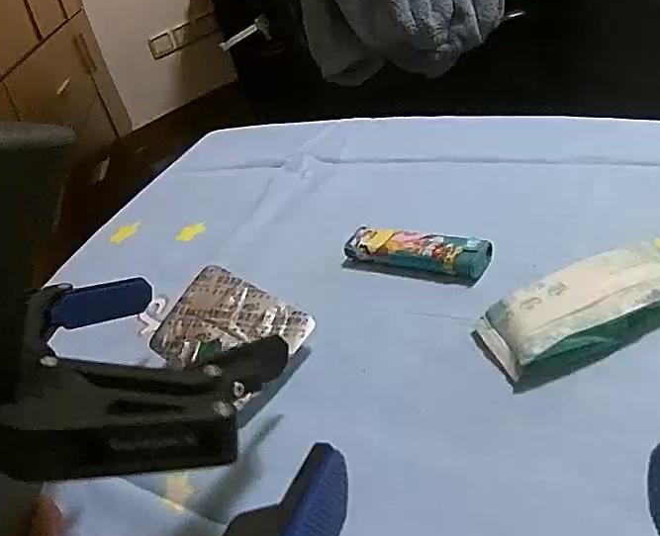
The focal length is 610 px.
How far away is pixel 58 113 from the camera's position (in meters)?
1.284

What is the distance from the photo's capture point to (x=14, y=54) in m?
1.073

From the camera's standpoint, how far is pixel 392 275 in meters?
0.312

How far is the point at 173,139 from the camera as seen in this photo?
226.7cm

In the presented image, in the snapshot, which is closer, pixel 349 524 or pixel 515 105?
pixel 349 524

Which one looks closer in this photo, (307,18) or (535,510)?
(535,510)

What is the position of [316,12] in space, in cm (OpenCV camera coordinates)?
(-3.4, -34.1, 77.3)

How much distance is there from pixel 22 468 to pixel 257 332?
0.143 m

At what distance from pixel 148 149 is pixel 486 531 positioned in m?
2.280

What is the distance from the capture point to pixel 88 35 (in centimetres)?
187.4

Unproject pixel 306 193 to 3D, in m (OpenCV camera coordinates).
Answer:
(-0.017, -0.050, 0.413)

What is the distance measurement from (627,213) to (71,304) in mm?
280

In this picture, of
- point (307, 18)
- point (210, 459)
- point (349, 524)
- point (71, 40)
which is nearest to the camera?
point (210, 459)

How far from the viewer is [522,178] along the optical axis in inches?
13.58

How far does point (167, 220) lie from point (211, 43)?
6.217 ft

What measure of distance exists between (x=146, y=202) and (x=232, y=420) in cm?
35.7

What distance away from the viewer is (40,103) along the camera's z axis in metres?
1.166

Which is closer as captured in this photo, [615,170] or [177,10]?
[615,170]

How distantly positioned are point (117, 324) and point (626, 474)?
0.304 metres

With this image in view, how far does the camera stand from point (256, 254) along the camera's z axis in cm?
37.4

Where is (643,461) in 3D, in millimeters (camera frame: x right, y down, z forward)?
(106, 68, 182)

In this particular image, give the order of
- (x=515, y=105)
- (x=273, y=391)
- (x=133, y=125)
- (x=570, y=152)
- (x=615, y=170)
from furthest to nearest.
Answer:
(x=133, y=125) > (x=515, y=105) > (x=570, y=152) > (x=615, y=170) > (x=273, y=391)

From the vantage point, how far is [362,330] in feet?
0.941
